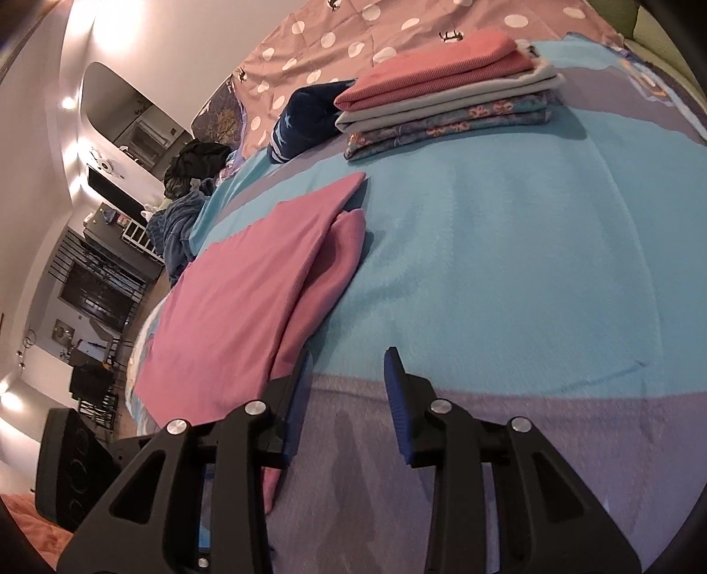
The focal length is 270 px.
The distance between the lens and the surface at (499,175) is 6.1 in.
Given the navy star-print garment at (305,119) and the surface at (564,235), the farther one from the lens is the navy star-print garment at (305,119).
From the viewpoint of this photo, the surface at (514,95) is 5.8 in away.
